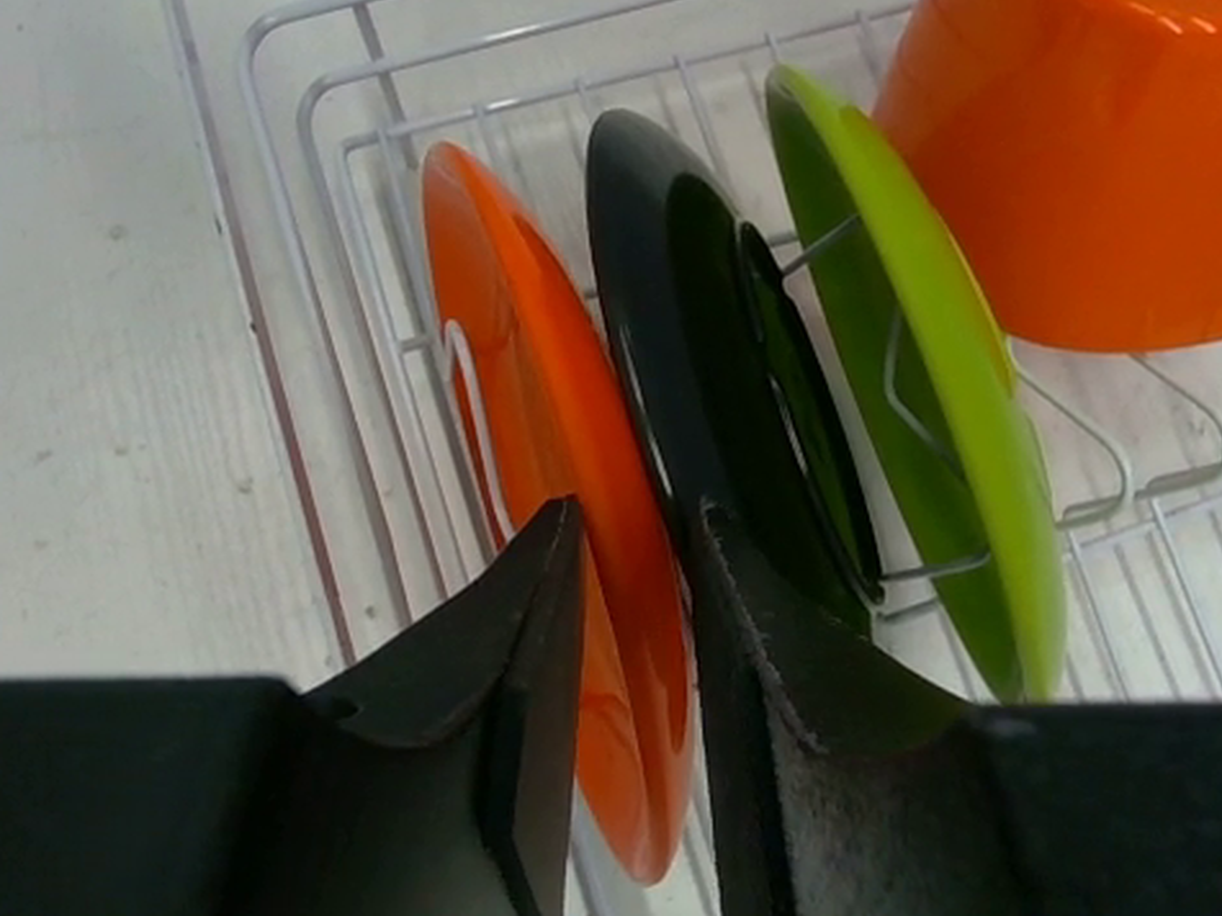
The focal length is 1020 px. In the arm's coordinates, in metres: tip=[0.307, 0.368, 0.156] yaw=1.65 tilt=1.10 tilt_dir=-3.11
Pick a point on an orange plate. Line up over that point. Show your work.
Orange plate: at (559, 423)
Going straight down, the gripper lands at: (631, 495)
Error right in the picture ≈ -0.011 m
Error up in the picture ≈ 0.011 m
Picture right, in the arm's axes = (cos(yaw), sin(yaw)) = (cos(1.65), sin(1.65)) = (-0.079, 0.997)
Picture up, in the arm's axes = (-sin(yaw), cos(yaw)) = (-0.997, -0.079)
Move = error right * picture right + error up * picture up = -0.011 * (-0.079, 0.997) + 0.011 * (-0.997, -0.079) = (-0.010, -0.012) m
New position = tip + move = (0.307, 0.368) + (-0.010, -0.012) = (0.297, 0.356) m
Length of the move = sqrt((-0.010)^2 + (-0.012)^2) = 0.016 m
Lined up already (within 0.02 m)? 0.016 < 0.02, so yes
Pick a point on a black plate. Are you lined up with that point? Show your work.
Black plate: at (731, 407)
Going straight down, the gripper lands at: (631, 495)
Error right in the picture ≈ 0.016 m
Error up in the picture ≈ 0.015 m
Picture right, in the arm's axes = (cos(yaw), sin(yaw)) = (cos(1.65), sin(1.65)) = (-0.079, 0.997)
Picture up, in the arm's axes = (-sin(yaw), cos(yaw)) = (-0.997, -0.079)
Move = error right * picture right + error up * picture up = 0.016 * (-0.079, 0.997) + 0.015 * (-0.997, -0.079) = (-0.016, 0.015) m
New position = tip + move = (0.307, 0.368) + (-0.016, 0.015) = (0.291, 0.383) m
Length of the move = sqrt((-0.016)^2 + 0.015^2) = 0.022 m
Lined up (within 0.02 m)? 0.022 >= 0.02, so no
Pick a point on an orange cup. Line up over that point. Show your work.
Orange cup: at (1148, 81)
Going straight down, the gripper lands at: (631, 495)
Error right in the picture ≈ 0.101 m
Error up in the picture ≈ 0.082 m
Picture right, in the arm's axes = (cos(yaw), sin(yaw)) = (cos(1.65), sin(1.65)) = (-0.079, 0.997)
Picture up, in the arm's axes = (-sin(yaw), cos(yaw)) = (-0.997, -0.079)
Move = error right * picture right + error up * picture up = 0.101 * (-0.079, 0.997) + 0.082 * (-0.997, -0.079) = (-0.090, 0.094) m
New position = tip + move = (0.307, 0.368) + (-0.090, 0.094) = (0.217, 0.462) m
Length of the move = sqrt((-0.090)^2 + 0.094^2) = 0.130 m
Lined up already (within 0.02 m)? 0.130 >= 0.02, so no
